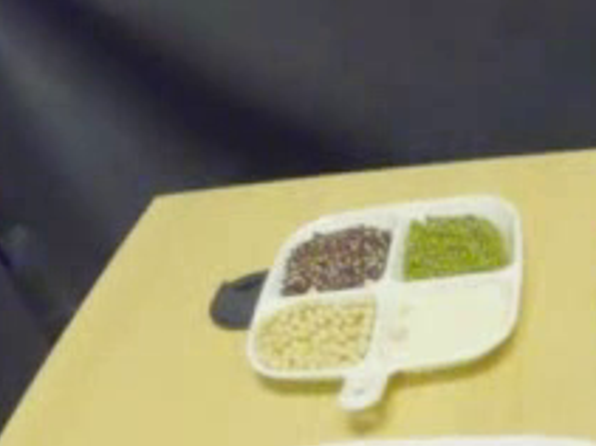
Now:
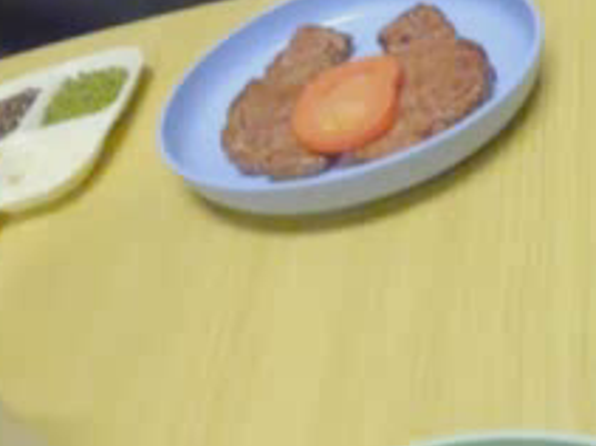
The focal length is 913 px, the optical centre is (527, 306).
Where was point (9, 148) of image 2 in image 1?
[379, 298]
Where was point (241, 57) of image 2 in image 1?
out of view
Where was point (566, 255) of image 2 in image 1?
out of view
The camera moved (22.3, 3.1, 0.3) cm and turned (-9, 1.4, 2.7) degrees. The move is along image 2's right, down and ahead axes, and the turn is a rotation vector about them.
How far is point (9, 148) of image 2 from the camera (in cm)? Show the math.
Same point in image 1: (379, 298)
Lens distortion: too large to triangulate
Estimated depth ≈ 48.9 cm
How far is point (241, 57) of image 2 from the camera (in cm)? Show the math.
Same point in image 1: out of view, so can't triangulate
Estimated depth ≈ 49.5 cm
